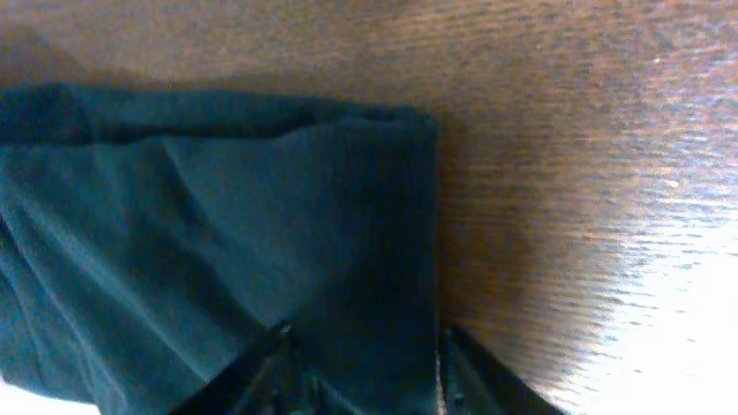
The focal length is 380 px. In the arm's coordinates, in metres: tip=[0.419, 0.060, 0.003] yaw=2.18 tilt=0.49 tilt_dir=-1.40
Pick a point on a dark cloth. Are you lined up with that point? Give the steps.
Dark cloth: pixel (216, 212)
Spot straight below the gripper: (364, 343)
Offset right in the image ≈ -0.045 m
Offset up in the image ≈ 0.029 m
Image right, in the arm's axes = (cos(yaw), sin(yaw)) = (cos(2.18), sin(2.18)) = (-0.572, 0.820)
Image up, in the arm's axes = (-sin(yaw), cos(yaw)) = (-0.820, -0.572)
Move = offset right * image right + offset up * image up = -0.045 * (-0.572, 0.820) + 0.029 * (-0.820, -0.572) = (0.002, -0.053) m
Goal = tip + move = (0.419, 0.060) + (0.002, -0.053) = (0.421, 0.007) m
Length of the move = sqrt(0.002^2 + (-0.053)^2) = 0.053 m
Lined up (within 0.02 m)? 0.053 >= 0.02, so no
